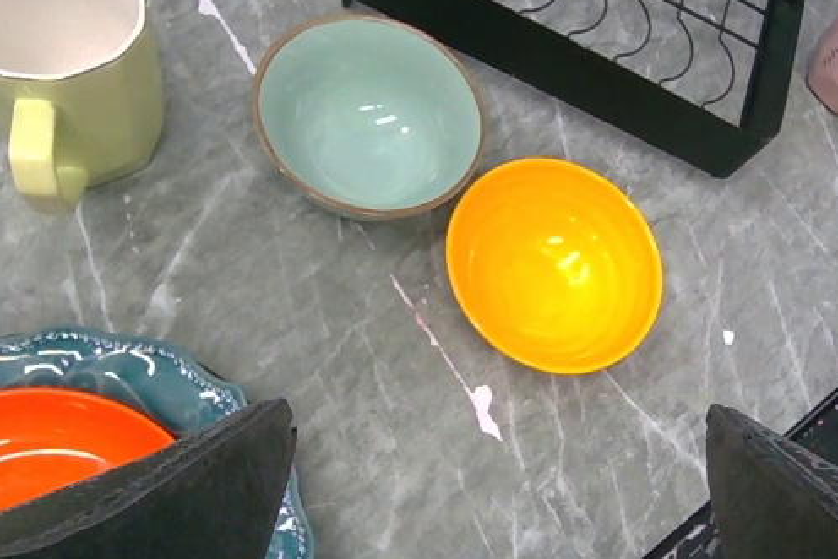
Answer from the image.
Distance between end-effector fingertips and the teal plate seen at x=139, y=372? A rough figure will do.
0.24 metres.
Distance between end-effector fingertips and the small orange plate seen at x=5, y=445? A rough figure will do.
0.27 metres.
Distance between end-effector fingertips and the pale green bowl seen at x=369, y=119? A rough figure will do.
0.31 metres.
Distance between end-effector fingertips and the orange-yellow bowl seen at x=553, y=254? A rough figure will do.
0.29 metres.
